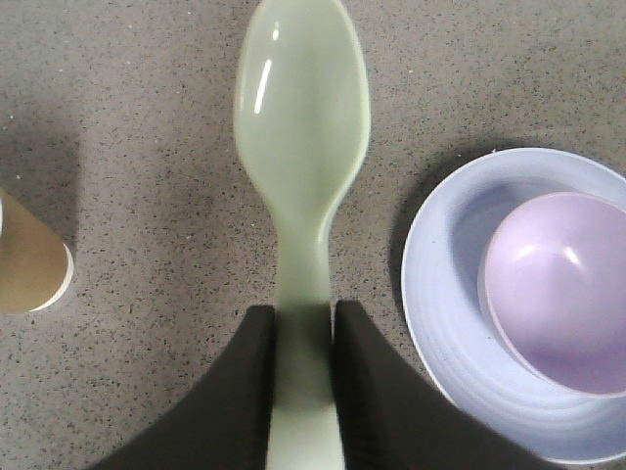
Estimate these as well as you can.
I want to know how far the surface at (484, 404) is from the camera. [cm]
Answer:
33.6
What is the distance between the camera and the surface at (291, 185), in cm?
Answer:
12.6
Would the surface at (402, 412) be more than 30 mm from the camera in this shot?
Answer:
Yes
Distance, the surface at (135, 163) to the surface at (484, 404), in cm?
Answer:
31.5
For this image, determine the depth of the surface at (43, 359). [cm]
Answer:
34.2
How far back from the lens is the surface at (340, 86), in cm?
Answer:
13.1
